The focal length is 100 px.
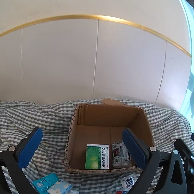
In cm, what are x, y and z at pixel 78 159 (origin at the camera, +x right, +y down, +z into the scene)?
(-6.7, 24.5, 32.1)

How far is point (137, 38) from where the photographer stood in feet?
1.253

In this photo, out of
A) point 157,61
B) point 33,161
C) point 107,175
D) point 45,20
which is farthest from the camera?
point 157,61

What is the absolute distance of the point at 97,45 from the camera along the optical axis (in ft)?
1.287

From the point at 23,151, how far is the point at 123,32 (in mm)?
507

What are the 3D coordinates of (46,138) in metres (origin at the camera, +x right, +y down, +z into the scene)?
(-0.213, 0.182, 0.356)

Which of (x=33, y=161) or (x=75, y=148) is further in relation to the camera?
(x=75, y=148)

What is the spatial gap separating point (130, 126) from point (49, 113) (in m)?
0.384

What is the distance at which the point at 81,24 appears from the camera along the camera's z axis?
34.4cm

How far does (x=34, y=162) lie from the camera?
245mm

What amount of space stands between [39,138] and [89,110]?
0.278 meters

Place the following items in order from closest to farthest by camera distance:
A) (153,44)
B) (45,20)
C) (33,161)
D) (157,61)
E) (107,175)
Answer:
(33,161)
(107,175)
(45,20)
(153,44)
(157,61)

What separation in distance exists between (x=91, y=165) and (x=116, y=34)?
0.527 meters

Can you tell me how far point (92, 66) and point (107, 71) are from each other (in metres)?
0.077

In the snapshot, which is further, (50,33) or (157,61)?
(157,61)

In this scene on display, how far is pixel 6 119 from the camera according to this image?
0.307 m

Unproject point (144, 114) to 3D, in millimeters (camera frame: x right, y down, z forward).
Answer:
(188, 64, 343)

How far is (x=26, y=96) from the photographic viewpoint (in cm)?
46.6

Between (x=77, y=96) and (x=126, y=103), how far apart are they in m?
0.248

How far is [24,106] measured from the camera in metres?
0.407

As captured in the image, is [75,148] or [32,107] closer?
[75,148]

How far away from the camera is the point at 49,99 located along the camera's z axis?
485 millimetres

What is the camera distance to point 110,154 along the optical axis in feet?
1.139
